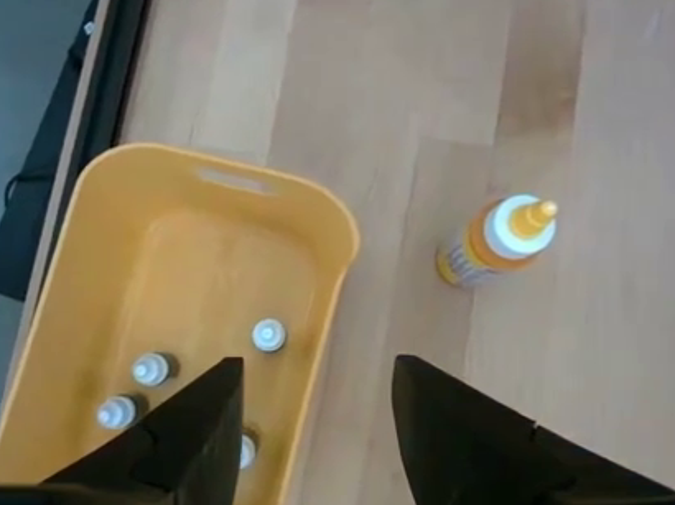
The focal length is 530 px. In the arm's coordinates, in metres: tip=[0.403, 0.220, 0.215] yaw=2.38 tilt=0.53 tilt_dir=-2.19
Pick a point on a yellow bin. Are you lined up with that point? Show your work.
Yellow bin: at (186, 229)
Spot straight below the gripper: (321, 378)
Error right in the image: about -0.083 m
Error up in the image: about 0.093 m
Image right, in the arm's axes = (cos(yaw), sin(yaw)) = (cos(2.38), sin(2.38)) = (-0.724, 0.690)
Image up, in the arm's axes = (-sin(yaw), cos(yaw)) = (-0.690, -0.724)
Move = error right * image right + error up * image up = -0.083 * (-0.724, 0.690) + 0.093 * (-0.690, -0.724) = (-0.004, -0.125) m
Target = tip + move = (0.403, 0.220) + (-0.004, -0.125) = (0.399, 0.095) m
Length of the move = sqrt((-0.004)^2 + (-0.125)^2) = 0.125 m
Lined up (within 0.02 m)? 0.125 >= 0.02, so no
